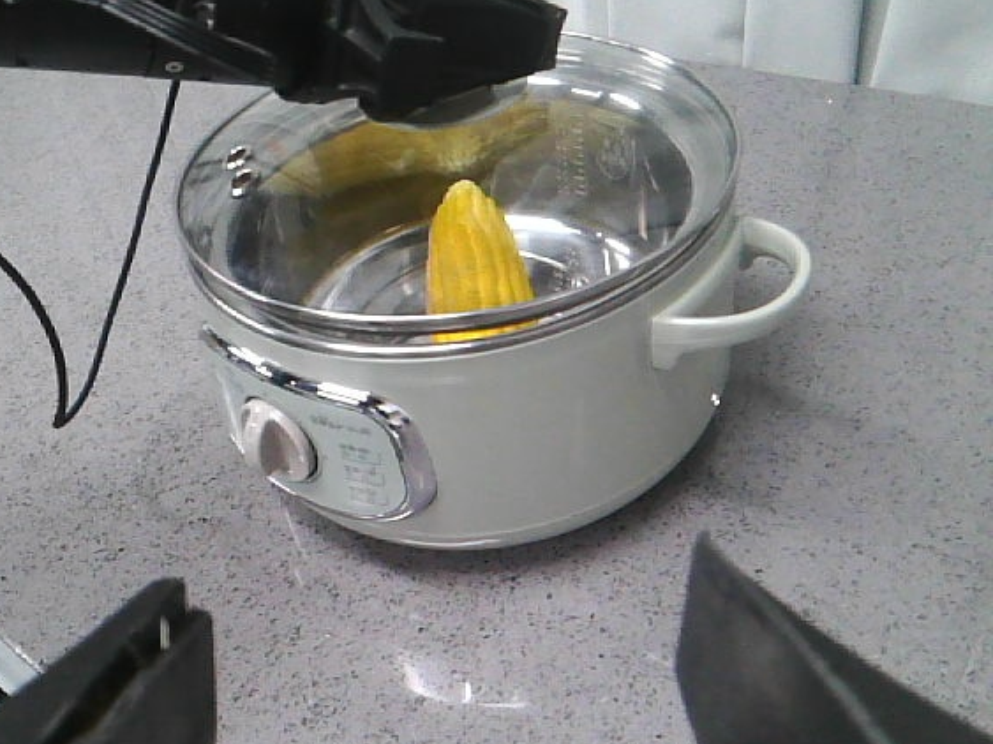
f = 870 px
(1) With x increasing toward the image's left edge, which of the lid near (348, 180) or the pot side handle near (681, 334) has the smaller x?
Solution: The pot side handle.
(2) Looking at a see-through print of this image from behind, is the corn near (477, 272) to the right or left of the pot side handle near (681, 334)?
Solution: Right.
(3) Suppose the pot side handle near (681, 334) and the lid near (348, 180) traded spots. Would the pot side handle near (681, 334) then be farther from the camera than the lid near (348, 180)?
Solution: Yes.
(4) If the camera's far clipping plane were pulled steadily inward, which of the pot side handle near (681, 334) or the lid near (348, 180) would get clipped first?
Solution: The lid.
